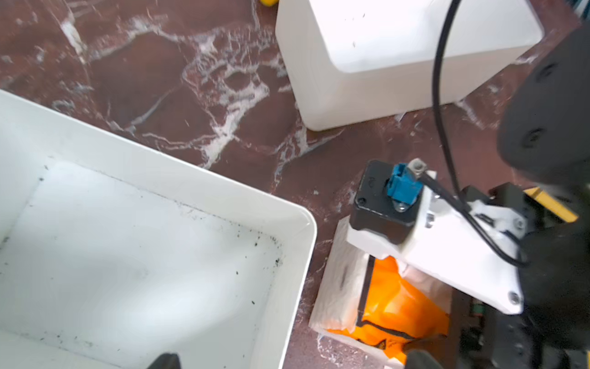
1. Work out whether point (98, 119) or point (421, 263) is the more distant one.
point (98, 119)
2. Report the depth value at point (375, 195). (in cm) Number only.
16.2
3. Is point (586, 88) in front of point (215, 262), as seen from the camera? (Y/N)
Y.
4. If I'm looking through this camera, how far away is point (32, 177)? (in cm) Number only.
24.2
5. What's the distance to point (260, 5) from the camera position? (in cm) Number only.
34.3
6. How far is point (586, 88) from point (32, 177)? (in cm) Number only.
33.2
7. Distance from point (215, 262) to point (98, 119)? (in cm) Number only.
15.7
